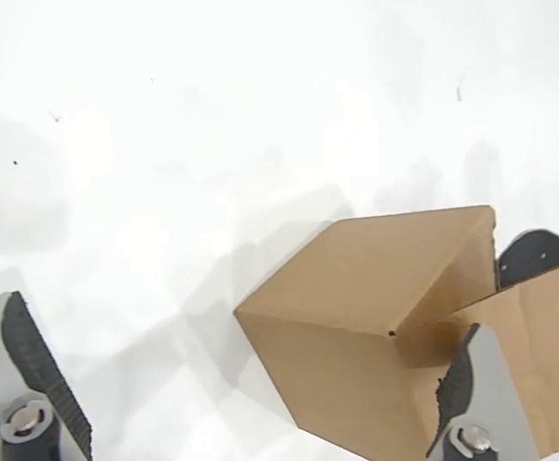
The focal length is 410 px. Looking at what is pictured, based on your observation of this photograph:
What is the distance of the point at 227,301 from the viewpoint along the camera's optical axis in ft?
0.581

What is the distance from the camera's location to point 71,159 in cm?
13.8

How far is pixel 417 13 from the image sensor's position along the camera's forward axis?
0.927ft

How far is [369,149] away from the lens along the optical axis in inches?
9.75

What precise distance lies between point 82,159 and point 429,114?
8.98 inches

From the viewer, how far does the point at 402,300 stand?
0.129 m

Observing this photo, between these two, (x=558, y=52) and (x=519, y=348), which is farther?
(x=558, y=52)

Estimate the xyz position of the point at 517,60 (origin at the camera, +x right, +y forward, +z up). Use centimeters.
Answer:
(20.4, 38.7, 14.5)

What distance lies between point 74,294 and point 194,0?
123mm

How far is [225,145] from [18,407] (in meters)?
0.133

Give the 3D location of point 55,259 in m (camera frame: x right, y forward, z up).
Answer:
(-0.074, 0.132, -0.009)

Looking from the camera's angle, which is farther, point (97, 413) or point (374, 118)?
point (374, 118)

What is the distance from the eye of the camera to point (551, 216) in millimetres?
451

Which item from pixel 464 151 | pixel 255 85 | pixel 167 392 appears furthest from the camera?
pixel 464 151

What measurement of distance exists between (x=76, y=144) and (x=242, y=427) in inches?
5.37

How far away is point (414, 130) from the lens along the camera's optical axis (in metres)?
0.278

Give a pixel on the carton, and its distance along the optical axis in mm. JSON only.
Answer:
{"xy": [355, 336], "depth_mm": 128}

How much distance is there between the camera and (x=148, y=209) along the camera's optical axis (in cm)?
15.5
